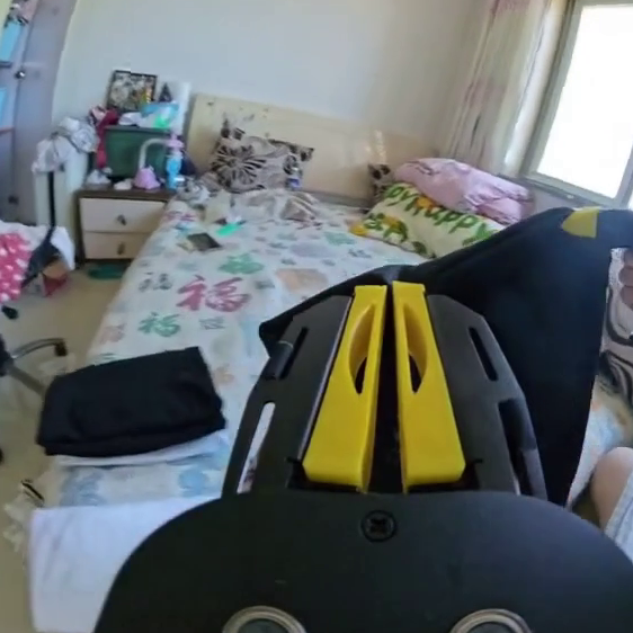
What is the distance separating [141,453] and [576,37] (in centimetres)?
354.9

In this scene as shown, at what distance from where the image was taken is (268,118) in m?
2.300

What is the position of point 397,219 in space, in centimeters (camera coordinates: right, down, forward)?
(54.2, -66.9, 206.7)

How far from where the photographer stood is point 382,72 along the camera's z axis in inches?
89.40

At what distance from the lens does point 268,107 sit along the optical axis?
226.6 cm

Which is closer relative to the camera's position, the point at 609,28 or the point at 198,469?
the point at 198,469

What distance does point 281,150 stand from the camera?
223.2cm

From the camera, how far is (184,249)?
4.647 ft

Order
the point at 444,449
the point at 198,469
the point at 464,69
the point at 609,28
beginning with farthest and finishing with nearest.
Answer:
the point at 464,69, the point at 609,28, the point at 198,469, the point at 444,449

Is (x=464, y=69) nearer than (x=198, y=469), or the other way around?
(x=198, y=469)

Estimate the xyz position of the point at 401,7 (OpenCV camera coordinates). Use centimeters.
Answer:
(59.3, -274.9, 190.9)

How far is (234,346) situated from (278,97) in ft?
7.587

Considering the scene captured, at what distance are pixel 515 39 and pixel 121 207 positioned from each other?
10.708ft

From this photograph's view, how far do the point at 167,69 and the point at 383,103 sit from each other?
6.305ft

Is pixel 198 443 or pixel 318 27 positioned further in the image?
pixel 318 27

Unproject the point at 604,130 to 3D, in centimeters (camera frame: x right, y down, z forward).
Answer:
(204.1, -134.3, 139.2)

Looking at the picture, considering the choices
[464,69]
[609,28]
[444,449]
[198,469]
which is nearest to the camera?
[444,449]

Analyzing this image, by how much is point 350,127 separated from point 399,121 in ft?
1.690

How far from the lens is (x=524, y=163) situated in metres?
2.129

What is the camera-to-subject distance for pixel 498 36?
5.689 feet

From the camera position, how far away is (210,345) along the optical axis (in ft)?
2.987

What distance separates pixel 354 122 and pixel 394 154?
0.504 meters

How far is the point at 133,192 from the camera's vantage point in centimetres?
194.3
